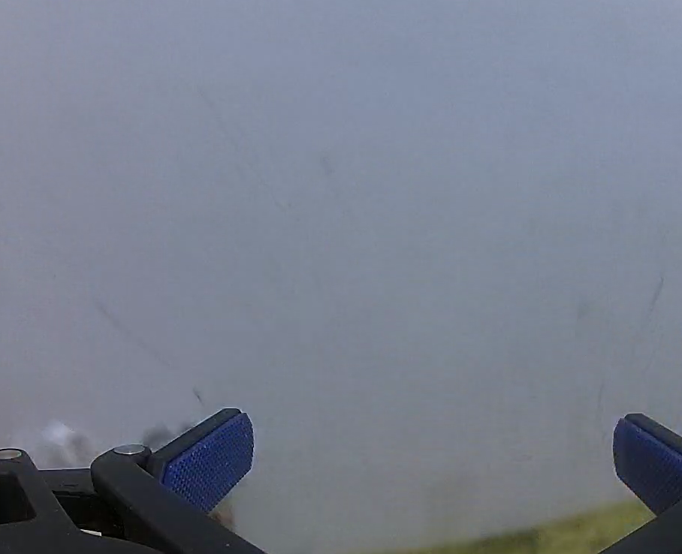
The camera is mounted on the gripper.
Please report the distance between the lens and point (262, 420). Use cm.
41.2
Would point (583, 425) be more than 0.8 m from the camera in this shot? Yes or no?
No
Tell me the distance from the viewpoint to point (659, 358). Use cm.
46.2
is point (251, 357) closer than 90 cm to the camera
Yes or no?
Yes
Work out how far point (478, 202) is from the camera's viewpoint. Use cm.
39.2
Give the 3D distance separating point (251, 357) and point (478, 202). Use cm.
19.5
